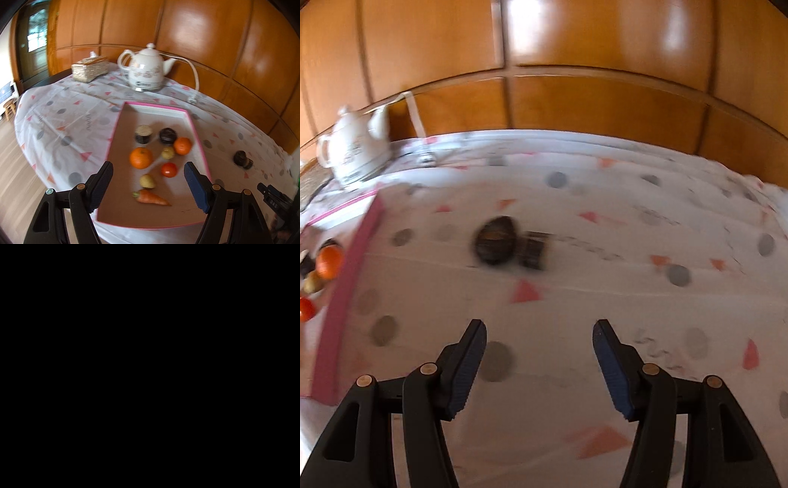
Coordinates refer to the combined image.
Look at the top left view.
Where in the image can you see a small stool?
(9, 110)

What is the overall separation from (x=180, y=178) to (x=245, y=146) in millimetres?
329

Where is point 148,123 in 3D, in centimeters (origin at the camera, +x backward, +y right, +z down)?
(-31.0, -0.5, 0.4)

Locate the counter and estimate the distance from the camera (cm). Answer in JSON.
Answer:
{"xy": [59, 120], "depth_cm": 26.4}

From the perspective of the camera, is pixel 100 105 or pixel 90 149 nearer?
pixel 90 149

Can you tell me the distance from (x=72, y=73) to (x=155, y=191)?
0.76 metres

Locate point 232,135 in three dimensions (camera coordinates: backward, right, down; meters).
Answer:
(-0.359, 0.309, 0.043)

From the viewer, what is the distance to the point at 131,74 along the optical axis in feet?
1.44

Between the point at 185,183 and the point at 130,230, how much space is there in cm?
13.4

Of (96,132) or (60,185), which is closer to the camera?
(60,185)

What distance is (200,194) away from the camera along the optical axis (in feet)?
0.22

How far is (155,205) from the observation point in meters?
0.16

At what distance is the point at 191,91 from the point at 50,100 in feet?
2.01

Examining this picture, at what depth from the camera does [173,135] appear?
0.847 ft

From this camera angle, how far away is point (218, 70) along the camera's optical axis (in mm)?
425

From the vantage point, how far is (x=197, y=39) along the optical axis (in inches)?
15.36

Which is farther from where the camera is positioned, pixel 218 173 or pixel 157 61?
pixel 157 61

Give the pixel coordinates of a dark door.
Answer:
(34, 47)

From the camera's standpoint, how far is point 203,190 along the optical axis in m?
0.07

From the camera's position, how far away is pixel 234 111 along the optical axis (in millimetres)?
462
